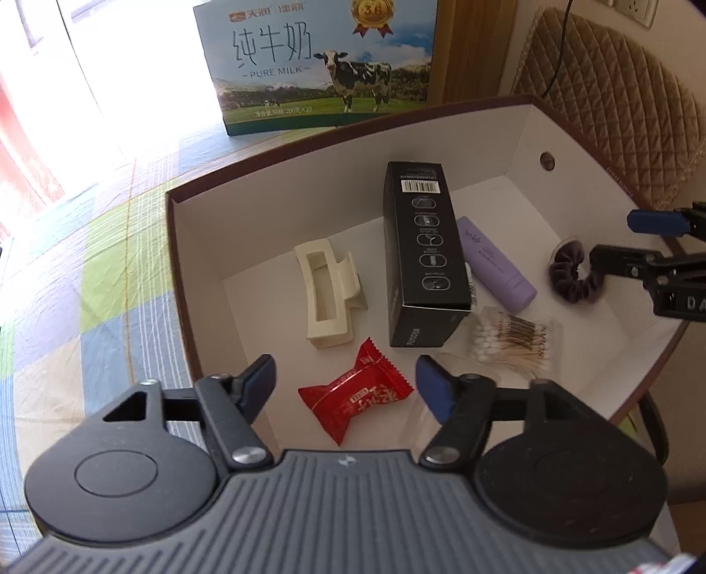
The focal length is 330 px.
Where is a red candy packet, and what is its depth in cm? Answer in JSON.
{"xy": [358, 398], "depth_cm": 21.3}
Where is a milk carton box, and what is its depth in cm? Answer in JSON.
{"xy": [318, 62], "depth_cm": 32.3}
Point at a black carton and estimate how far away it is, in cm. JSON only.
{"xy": [419, 252], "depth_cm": 20.7}
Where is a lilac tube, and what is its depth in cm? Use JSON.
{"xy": [494, 270], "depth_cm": 26.8}
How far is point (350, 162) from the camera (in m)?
0.244
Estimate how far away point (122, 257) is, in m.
0.314
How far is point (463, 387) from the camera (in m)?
0.093
